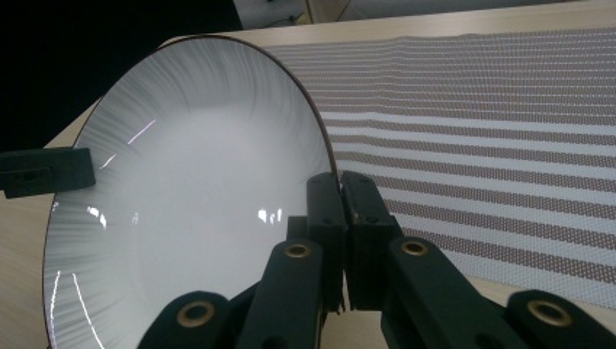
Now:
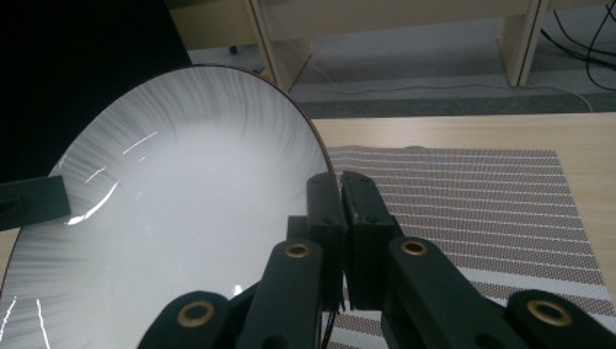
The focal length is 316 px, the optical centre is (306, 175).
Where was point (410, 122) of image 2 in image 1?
[465, 15]
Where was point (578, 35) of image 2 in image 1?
out of view
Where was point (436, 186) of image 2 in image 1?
[491, 63]
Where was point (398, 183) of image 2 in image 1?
[452, 63]
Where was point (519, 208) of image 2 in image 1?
[578, 75]
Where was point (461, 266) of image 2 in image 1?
[513, 121]
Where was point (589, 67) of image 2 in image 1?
out of view
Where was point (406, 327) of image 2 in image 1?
on the gripper
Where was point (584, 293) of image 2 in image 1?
out of view
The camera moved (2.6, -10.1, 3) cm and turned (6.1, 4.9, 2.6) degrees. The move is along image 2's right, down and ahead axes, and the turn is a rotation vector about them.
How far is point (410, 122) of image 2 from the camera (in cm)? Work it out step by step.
Match in image 1: (465, 15)
Lens distortion: small
Without the rotation = (465, 15) rotated by (-6.1, -4.9, -2.6) degrees = (420, 54)
Parallax in y = 54 − 122 = -68 px
Pixels from centre = 54 − 175 = -121 px
Depth = (focal length × move down − pixels from centre × move ahead) / parallax = (316 × (-10.1) − (-121) × 3) / (-68) = (-3191.6 − (-363)) / (-68) = -2828.6 / (-68) = 41.6 cm
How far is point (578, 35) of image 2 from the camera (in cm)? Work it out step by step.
Match in image 1: out of view, so can't triangulate
Depth ≈ 150.8 cm
